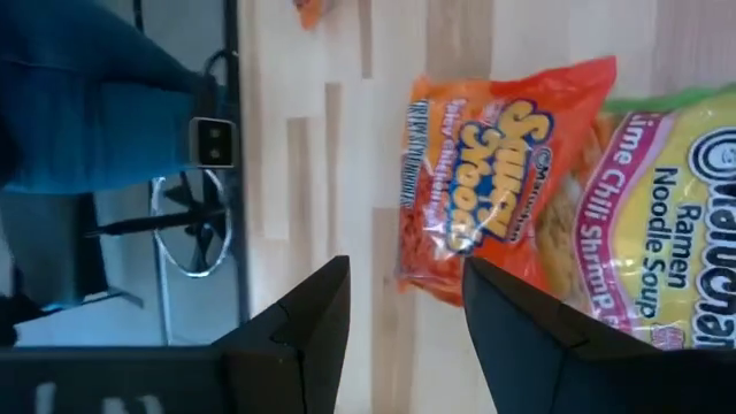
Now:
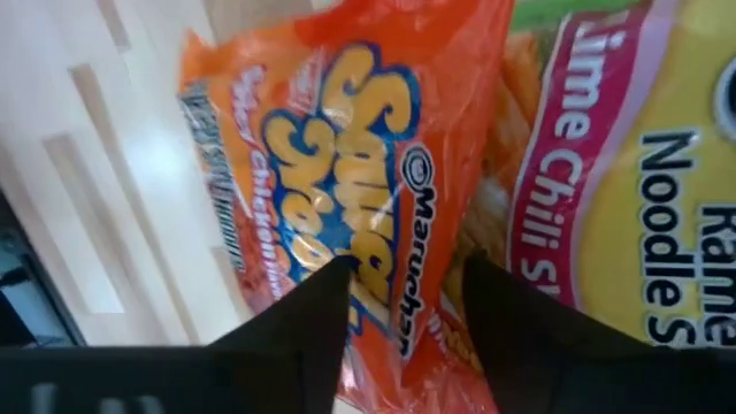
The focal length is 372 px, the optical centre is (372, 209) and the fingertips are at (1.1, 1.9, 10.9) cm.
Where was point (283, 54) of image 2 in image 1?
[480, 96]
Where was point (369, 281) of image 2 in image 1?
[497, 215]
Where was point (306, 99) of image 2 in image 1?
[489, 119]
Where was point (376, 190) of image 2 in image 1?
[516, 166]
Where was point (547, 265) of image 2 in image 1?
[597, 228]
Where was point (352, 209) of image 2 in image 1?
[499, 175]
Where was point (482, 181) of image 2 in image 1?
[569, 179]
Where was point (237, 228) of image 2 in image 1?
[418, 181]
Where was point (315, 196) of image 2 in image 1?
[481, 165]
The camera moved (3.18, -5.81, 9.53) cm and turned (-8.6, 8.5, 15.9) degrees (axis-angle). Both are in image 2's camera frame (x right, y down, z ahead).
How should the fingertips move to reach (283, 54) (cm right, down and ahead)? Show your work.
In image 1: (480, 96)
Lens distortion: small
Corrected for the turn = (480, 96) rotated by (8.6, -8.5, -15.9) degrees = (384, 17)
Parallax in x = 384 - 283 = 101 px
Pixels from centre = 384 - 372 = 12 px
Depth = (focal length · move right - pixels from centre · move ahead) / parallax = (372 · 3.18 - 12 · 9.53) / 101 = (1182.96 - 114.36) / 101 = 1068.6 / 101 = 10.6 cm
Right of the camera = (x - centre x) · depth / focal length = (283 - 372) · 10.6 / 372 = -2.5 cm
Down from the camera = (y - centre y) · depth / focal length = (54 - 209) · 10.6 / 372 = -4.4 cm
From the fingertips = (right, down, depth) - fingertips = (-2.5, -4.4, 10.6) - (1.1, 1.9, 10.9) = (-3.6, -6.3, -0.3) cm
Between the fingers? no
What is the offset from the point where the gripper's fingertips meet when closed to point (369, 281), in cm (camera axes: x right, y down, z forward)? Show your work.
In image 1: (497, 215)
Lens distortion: small
Corrected for the turn = (497, 215) rotated by (8.6, -8.5, -15.9) degrees = (429, 134)
Parallax in y = 134 - 281 = -147 px
Pixels from centre = 134 - 209 = -75 px
Depth = (focal length · move down - pixels from centre · move ahead) / parallax = (372 · (-5.81) - (-75) · 9.53) / (-147) = (-2161.32 - (-714.75)) / (-147) = -1446.57 / (-147) = 9.8 cm
Right of the camera = (x - centre x) · depth / focal length = (369 - 372) · 9.8 / 372 = -0.1 cm
Down from the camera = (y - centre y) · depth / focal length = (281 - 209) · 9.8 / 372 = 1.9 cm
From the fingertips = (right, down, depth) - fingertips = (-0.1, 1.9, 9.8) - (1.1, 1.9, 10.9) = (-1.2, 0.0, -1.1) cm
Between the fingers? yes
